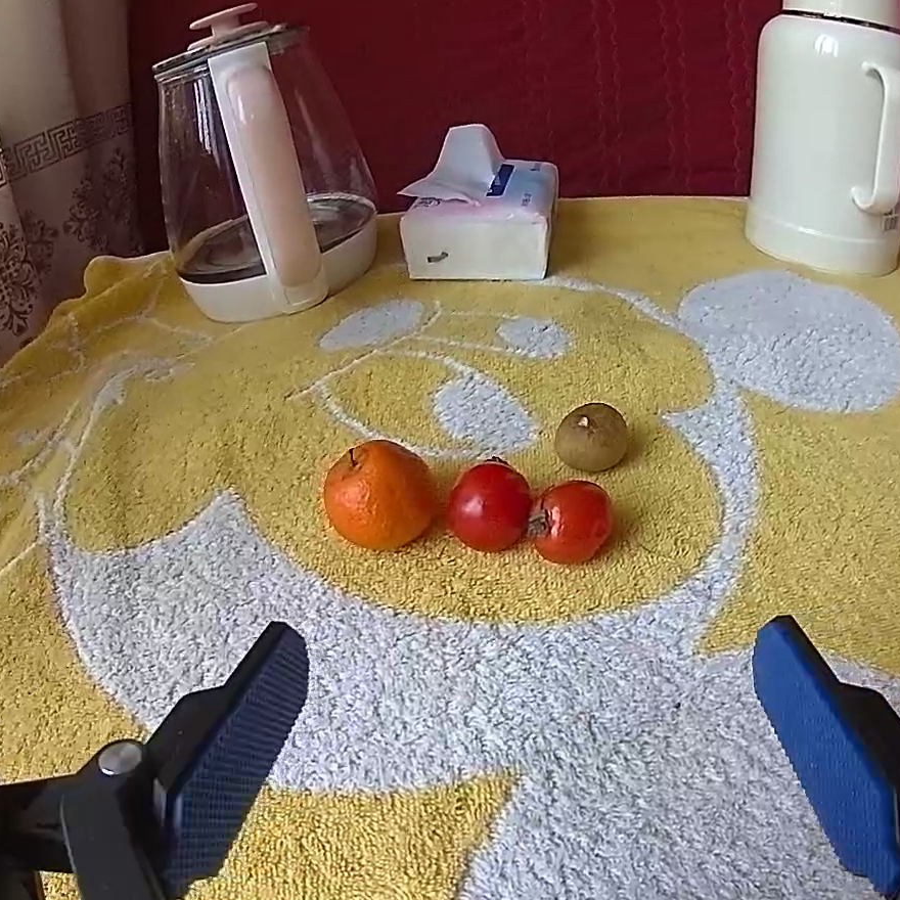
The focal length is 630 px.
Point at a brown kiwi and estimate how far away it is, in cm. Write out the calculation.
Location: (591, 437)
Edge pixels: (566, 466), (620, 412)
Apparent size = sqrt((620 - 566)**2 + (466 - 412)**2) = 76 px
True size ~ 2.9 cm
Depth = focal length * true size / apparent size = 630 * 2.9 / 76 = 24.0 cm
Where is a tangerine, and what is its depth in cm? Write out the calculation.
Location: (377, 492)
Edge pixels: (344, 455), (414, 542)
Apparent size = sqrt((414 - 344)**2 + (542 - 455)**2) = 112 px
True size ~ 3.7 cm
Depth = focal length * true size / apparent size = 630 * 3.7 / 112 = 20.8 cm
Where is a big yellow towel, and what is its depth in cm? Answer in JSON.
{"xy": [793, 516], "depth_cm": 21.4}
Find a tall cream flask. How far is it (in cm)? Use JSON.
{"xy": [831, 106], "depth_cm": 32.8}
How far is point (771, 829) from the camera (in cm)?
12.9
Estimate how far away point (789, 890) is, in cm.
11.5
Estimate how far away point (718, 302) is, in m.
0.347
